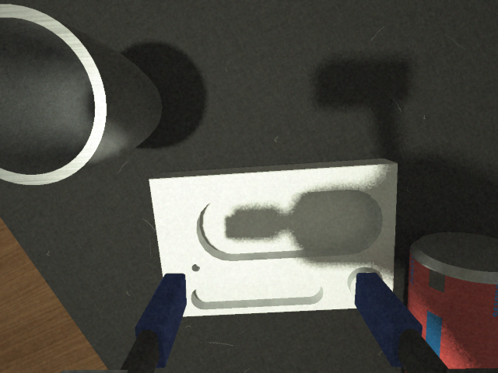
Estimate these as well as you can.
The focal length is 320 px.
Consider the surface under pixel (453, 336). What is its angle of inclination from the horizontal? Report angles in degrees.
43
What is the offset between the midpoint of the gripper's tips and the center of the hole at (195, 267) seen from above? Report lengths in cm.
5
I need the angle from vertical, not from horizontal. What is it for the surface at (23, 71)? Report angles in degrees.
2
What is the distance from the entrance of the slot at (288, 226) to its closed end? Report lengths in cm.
1
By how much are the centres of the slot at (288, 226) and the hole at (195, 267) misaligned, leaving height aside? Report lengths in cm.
7
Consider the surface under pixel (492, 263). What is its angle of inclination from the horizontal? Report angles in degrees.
90
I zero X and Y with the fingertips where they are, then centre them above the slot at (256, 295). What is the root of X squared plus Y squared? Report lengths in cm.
5
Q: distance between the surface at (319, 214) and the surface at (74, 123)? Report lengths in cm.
17
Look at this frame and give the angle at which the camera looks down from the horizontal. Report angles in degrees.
77
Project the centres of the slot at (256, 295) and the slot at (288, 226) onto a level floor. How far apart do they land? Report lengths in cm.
6
